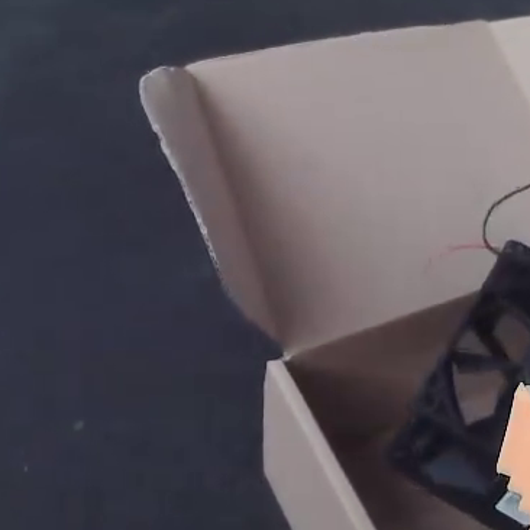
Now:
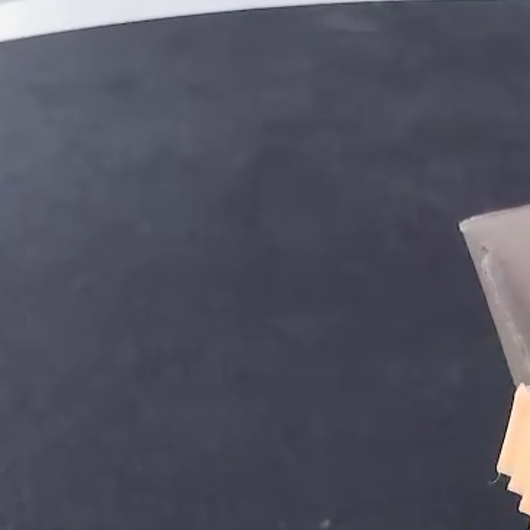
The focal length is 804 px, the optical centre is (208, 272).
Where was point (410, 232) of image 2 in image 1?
[154, 138]
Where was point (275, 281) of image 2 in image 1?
[25, 204]
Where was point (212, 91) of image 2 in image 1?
out of view
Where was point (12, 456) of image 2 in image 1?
out of view
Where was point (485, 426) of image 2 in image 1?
[234, 314]
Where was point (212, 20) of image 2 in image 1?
out of view
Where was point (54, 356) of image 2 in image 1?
out of view
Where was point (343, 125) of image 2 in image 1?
[93, 47]
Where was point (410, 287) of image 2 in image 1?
[154, 190]
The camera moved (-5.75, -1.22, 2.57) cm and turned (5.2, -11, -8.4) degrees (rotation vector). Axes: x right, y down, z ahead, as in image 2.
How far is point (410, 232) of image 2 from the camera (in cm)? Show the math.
Match in image 1: (154, 138)
Lens distortion: too large to triangulate
Depth ≈ 52.8 cm
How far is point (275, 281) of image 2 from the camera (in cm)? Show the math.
Match in image 1: (25, 204)
Lens distortion: too large to triangulate
Depth ≈ 49.8 cm
